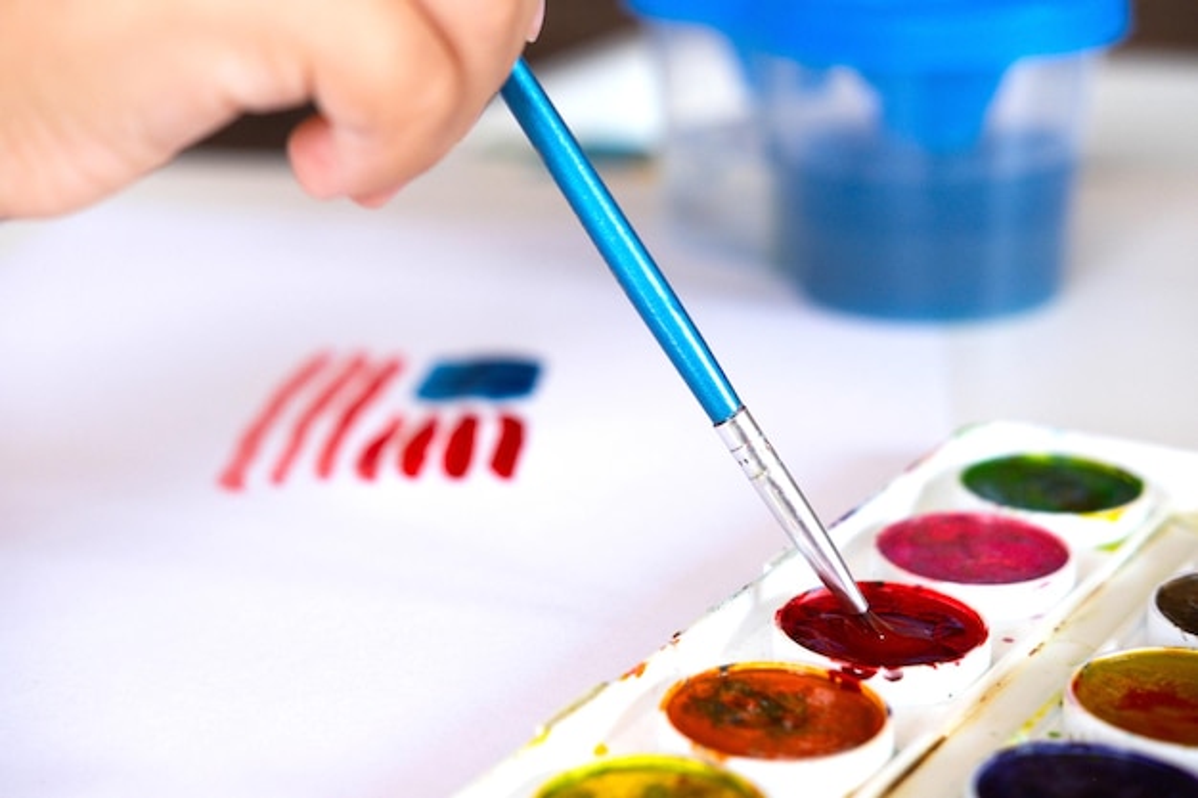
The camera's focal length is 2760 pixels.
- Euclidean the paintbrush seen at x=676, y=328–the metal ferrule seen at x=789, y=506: 0.026m
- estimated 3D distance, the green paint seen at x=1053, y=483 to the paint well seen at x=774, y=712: 0.077m
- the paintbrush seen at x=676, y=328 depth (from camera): 0.334m
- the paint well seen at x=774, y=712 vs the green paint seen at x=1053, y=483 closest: the paint well
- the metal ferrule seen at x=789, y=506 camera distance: 0.330m
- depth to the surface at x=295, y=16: 0.293m
